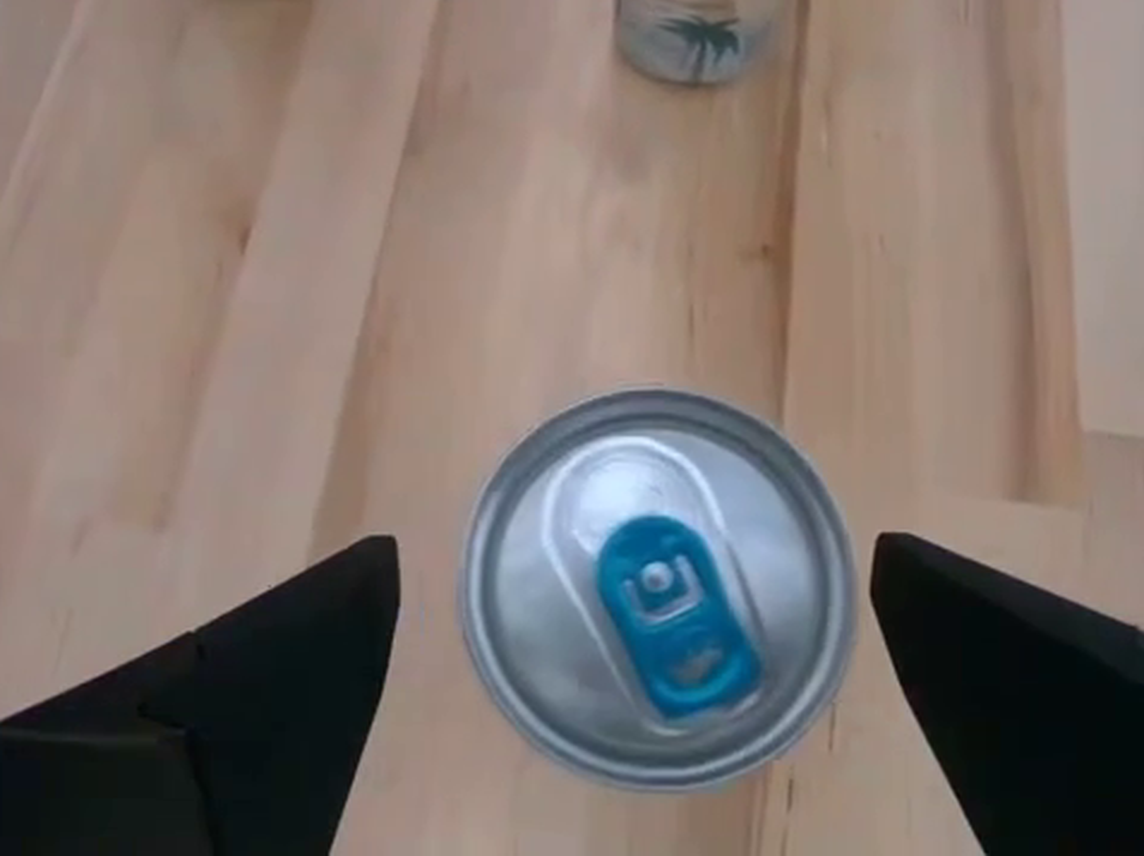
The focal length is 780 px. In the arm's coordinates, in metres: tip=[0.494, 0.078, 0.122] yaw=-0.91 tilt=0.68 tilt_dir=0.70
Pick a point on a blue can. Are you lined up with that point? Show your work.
Blue can: pixel (655, 588)
Going straight down, the gripper lands at: (648, 561)
Gap right in the picture ≈ 0.001 m
Gap up in the picture ≈ -0.004 m
Picture right, in the arm's axes = (cos(yaw), sin(yaw)) = (cos(-0.91), sin(-0.91)) = (0.614, -0.790)
Picture up, in the arm's axes = (-sin(yaw), cos(yaw)) = (0.790, 0.614)
Move = gap right · picture right + gap up · picture up = 0.001 · (0.614, -0.790) + (-0.004) · (0.790, 0.614) = (-0.003, -0.003) m
Goal = tip + move = (0.494, 0.078) + (-0.003, -0.003) = (0.491, 0.075) m
Distance to move = √((-0.003)² + (-0.003)²) = 0.004 m
Lined up (within 0.02 m)? 0.004 < 0.02, so yes
